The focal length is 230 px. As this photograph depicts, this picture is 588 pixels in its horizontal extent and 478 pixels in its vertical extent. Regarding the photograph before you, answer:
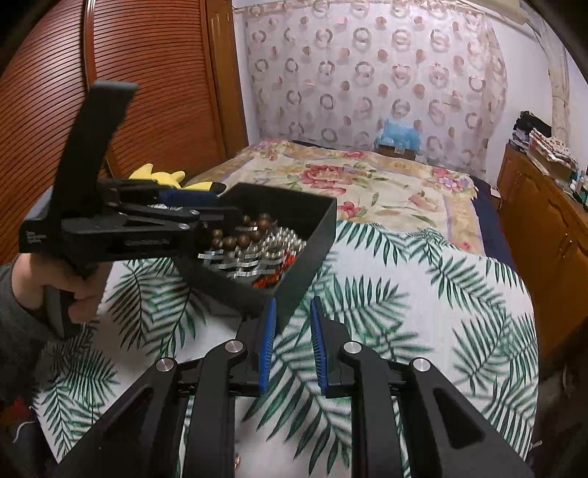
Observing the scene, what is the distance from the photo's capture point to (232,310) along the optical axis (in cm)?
20.4

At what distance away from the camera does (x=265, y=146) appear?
52.44 inches

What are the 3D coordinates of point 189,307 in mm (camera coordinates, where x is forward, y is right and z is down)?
(208, -106, 60)

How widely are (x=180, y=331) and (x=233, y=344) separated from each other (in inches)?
5.74

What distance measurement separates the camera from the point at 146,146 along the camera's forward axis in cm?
82.1

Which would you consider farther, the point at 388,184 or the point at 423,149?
the point at 423,149

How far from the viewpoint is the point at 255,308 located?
17.1cm

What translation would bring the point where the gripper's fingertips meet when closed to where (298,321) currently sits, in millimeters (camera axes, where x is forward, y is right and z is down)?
(61, 3, 27)

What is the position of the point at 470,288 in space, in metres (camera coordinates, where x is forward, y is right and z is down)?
(0.187, 0.193, 0.043)

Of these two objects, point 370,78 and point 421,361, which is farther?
point 370,78

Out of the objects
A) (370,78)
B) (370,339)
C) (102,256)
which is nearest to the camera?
(102,256)

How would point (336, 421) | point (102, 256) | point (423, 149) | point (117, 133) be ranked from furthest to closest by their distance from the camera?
1. point (423, 149)
2. point (117, 133)
3. point (336, 421)
4. point (102, 256)

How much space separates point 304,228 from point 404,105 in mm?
1869

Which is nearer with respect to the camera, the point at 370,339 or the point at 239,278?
the point at 370,339

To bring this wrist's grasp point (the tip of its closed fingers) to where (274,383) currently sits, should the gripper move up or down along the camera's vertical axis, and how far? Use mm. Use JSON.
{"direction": "down", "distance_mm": 67}

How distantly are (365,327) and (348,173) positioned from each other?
3.299 feet

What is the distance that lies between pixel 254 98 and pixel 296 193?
7.413 ft

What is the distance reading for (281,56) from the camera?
1511mm

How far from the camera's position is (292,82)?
166.9cm

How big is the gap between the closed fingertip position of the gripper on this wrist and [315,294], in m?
0.083

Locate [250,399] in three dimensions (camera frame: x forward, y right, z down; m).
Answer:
(0.141, -0.032, 0.115)

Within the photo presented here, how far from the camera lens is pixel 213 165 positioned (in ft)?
4.161

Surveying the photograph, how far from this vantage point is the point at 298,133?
2.008m

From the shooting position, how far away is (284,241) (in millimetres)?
222

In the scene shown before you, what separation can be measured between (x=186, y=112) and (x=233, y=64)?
49.16 inches

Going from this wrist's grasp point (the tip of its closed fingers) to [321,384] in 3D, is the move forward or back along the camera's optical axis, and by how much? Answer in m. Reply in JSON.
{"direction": "back", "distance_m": 0.059}

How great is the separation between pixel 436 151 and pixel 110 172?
2.202 m
